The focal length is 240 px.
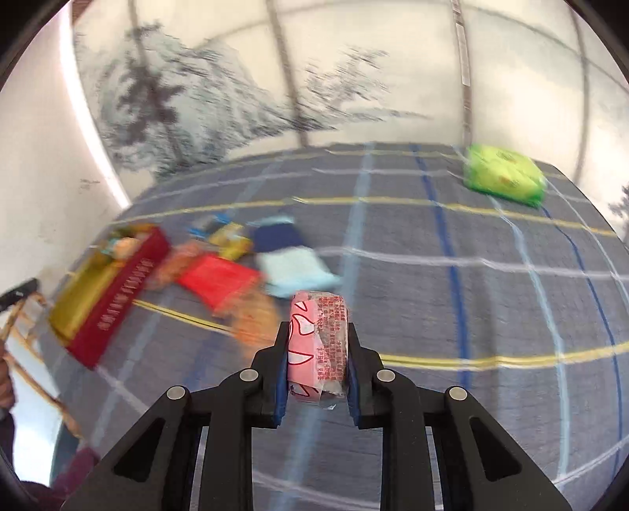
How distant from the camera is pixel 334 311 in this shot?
0.105 metres

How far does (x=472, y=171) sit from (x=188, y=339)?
0.419 meters

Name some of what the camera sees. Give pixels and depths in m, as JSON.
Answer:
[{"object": "pink snack packet", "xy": [317, 346], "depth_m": 0.093}, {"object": "tin", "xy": [114, 291], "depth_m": 0.234}]

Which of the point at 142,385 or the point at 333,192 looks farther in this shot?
the point at 333,192

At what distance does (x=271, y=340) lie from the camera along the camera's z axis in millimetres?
172

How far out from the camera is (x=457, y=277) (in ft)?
0.647

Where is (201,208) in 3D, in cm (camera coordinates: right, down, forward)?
(-21.7, -11.1, 41.6)

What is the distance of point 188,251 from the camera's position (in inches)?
11.08

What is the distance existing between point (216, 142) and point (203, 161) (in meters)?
0.105

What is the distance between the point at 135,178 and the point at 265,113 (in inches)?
28.80

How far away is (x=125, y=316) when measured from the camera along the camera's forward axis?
9.58 inches

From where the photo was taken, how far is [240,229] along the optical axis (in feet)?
1.062

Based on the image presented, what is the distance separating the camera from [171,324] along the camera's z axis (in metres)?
0.221

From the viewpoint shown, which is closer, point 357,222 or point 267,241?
point 267,241

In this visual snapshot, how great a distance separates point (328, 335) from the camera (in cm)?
9.7

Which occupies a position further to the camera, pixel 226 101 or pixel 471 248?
pixel 226 101

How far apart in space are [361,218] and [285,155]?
353 mm

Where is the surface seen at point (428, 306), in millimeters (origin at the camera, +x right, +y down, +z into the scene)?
(93, 33, 183)
